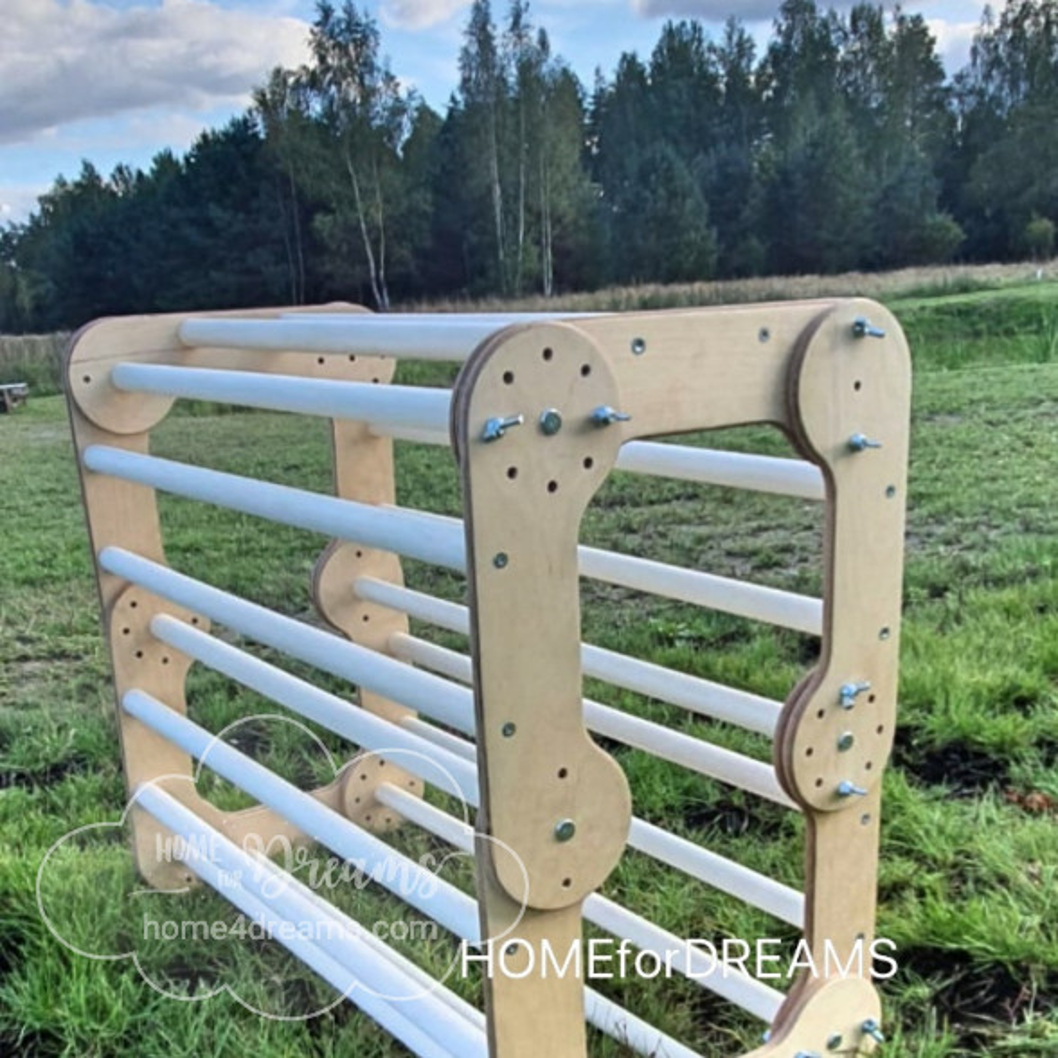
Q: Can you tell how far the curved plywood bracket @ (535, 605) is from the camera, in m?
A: approximately 1.219 m
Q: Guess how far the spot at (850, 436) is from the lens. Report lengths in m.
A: approximately 1.360 m
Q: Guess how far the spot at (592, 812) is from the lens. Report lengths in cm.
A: approximately 127.8 cm
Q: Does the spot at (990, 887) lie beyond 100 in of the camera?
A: no
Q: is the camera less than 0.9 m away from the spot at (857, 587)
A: no
